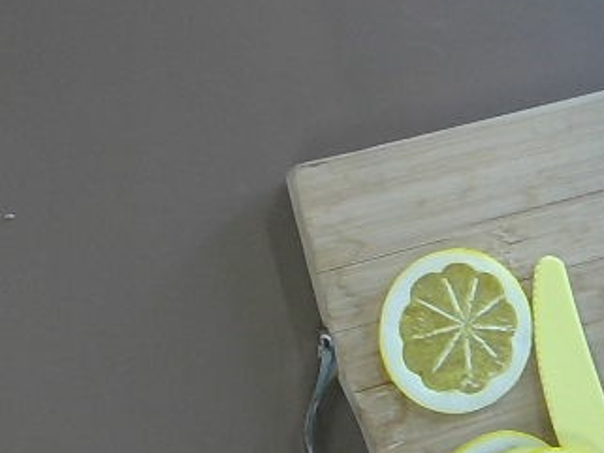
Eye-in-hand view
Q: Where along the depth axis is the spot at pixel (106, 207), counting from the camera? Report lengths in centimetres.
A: The spot at pixel (106, 207) has a depth from the camera of 32.4 centimetres.
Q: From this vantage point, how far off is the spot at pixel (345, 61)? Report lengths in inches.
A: The spot at pixel (345, 61) sits 13.6 inches from the camera.
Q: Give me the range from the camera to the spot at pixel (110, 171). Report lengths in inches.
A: The spot at pixel (110, 171) sits 12.8 inches from the camera.
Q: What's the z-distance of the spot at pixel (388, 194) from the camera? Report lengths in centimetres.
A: Relative to the camera, the spot at pixel (388, 194) sits at a depth of 32.5 centimetres.
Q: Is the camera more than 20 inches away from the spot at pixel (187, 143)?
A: No.
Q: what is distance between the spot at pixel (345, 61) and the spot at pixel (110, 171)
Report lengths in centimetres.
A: The straight-line distance between the spot at pixel (345, 61) and the spot at pixel (110, 171) is 10.1 centimetres.
